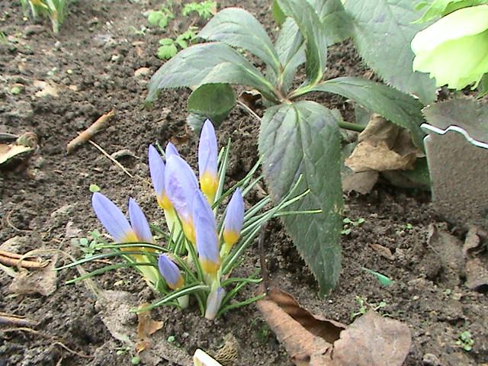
I'd like the distance from the camera to the small twig near (x=263, y=258). Don't use digits.
Fifty centimetres

Say whether the wood stick near (x=90, y=131) sits closer to the lens than the large green leaf near (x=320, y=175) does.
No

Find how much deeper the dead leaf near (x=383, y=148) is than the crocus flower near (x=181, y=191) in this image. Don't use digits.
Twelve centimetres

Tell me the distance between the camera and the point at (x=354, y=66). Don't use digits.
Sixty-seven centimetres

what is distance of the crocus cluster near (x=182, y=214) to the camera
Don't use digits.
Forty-six centimetres

Calculate the distance from the dead leaf near (x=383, y=148) to the wood stick near (x=90, y=131). Don't use digits.
Nineteen centimetres

Say how far the small twig near (x=263, y=258) is from the crocus cluster near (x=182, y=214). Don't use digits.
Six centimetres

